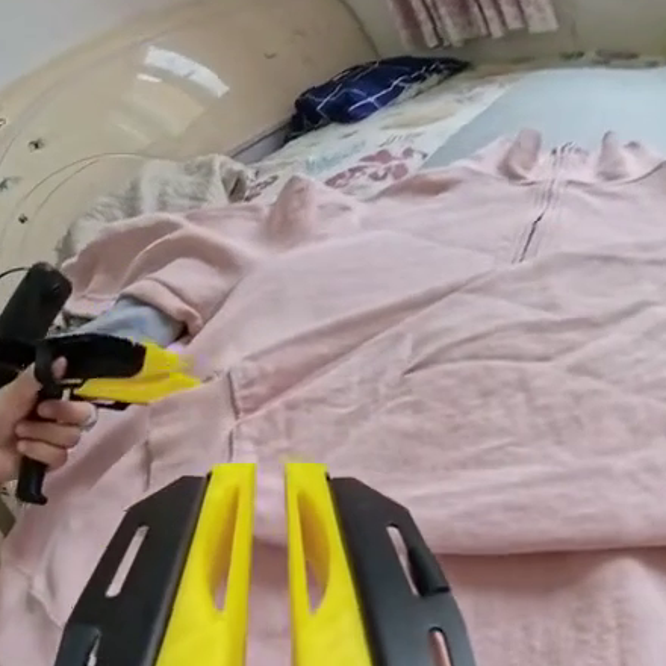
> Which has the lower depth value, the point at column 31, row 532 or the point at column 477, row 415? Answer in a sentence.
It looks like the point at column 477, row 415 is nearer.
> depth from camera for the point at column 329, row 230
Tell me briefly.
774 mm or so.
> Looking at this photo, what's the depth of the point at column 173, row 165? Answer in a sentence.
It's 1623 mm away.
> Distance of the point at column 447, row 535 from the lens? Tell me briefly.
About 269 mm.
> Can you tell if the point at column 96, row 185 is more than 900 mm away from the camera? (yes/no)
yes
> Let me know the depth of the point at column 580, row 489. Answer in a sentence.
The depth is 259 mm.
> The point at column 96, row 185 and the point at column 173, row 165: distance? Answer in a sentence.
It comes to 414 mm.
